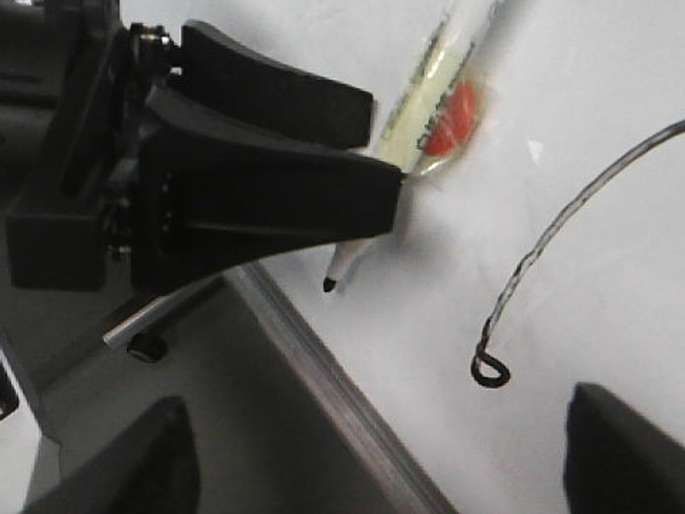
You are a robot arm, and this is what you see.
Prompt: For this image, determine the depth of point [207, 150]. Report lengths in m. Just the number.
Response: 0.179

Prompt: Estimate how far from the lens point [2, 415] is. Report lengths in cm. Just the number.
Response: 46.4

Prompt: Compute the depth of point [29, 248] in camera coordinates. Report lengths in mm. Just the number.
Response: 160

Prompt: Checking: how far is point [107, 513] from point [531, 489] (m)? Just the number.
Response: 0.180

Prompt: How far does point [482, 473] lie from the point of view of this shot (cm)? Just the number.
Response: 23.9

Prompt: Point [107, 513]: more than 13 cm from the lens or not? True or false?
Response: false

